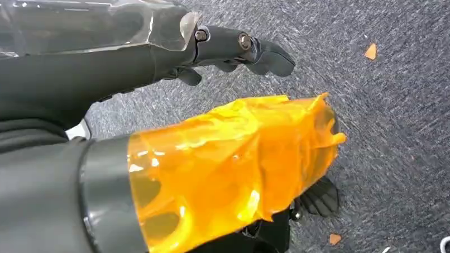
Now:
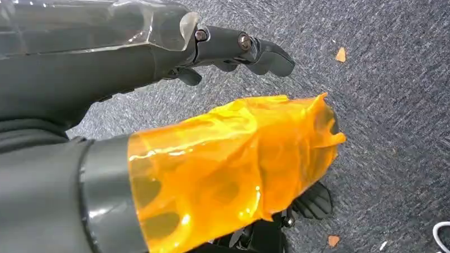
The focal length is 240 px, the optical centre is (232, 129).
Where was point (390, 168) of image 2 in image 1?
[405, 175]
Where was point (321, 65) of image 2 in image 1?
[348, 60]
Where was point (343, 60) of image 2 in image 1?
[373, 57]
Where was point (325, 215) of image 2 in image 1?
[330, 213]
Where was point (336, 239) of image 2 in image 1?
[338, 238]
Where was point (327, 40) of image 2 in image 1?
[358, 34]
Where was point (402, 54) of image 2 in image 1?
[439, 58]
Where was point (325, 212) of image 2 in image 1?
[331, 210]
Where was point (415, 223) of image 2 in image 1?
[422, 233]
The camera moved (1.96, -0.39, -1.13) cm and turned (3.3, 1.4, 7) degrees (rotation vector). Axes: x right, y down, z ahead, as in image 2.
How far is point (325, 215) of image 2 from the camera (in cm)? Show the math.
In image 1: (330, 213)
Lens distortion: small
Corrected for the turn = (330, 213) rotated by (-3.3, -1.4, -7) degrees = (336, 215)
Disparity in x = 336 − 325 = 11 px
Pixels from centre = 336 − 232 = 104 px
Depth = (focal length × move right − pixels from centre × move ahead) ÷ disparity = (240 × 1.96 − 104 × (-1.13)) ÷ 11 = (470.4 − (-117.52)) ÷ 11 = 587.92 ÷ 11 = 53.4 cm
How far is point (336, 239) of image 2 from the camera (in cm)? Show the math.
In image 1: (338, 238)
Lens distortion: small
Corrected for the turn = (338, 238) rotated by (-3.3, -1.4, -7) degrees = (347, 240)
Disparity in x = 347 − 336 = 11 px
Pixels from centre = 347 − 232 = 115 px
Depth = (focal length × move right − pixels from centre × move ahead) ÷ disparity = (240 × 1.96 − 115 × (-1.13)) ÷ 11 = (470.4 − (-129.95)) ÷ 11 = 600.35 ÷ 11 = 54.6 cm
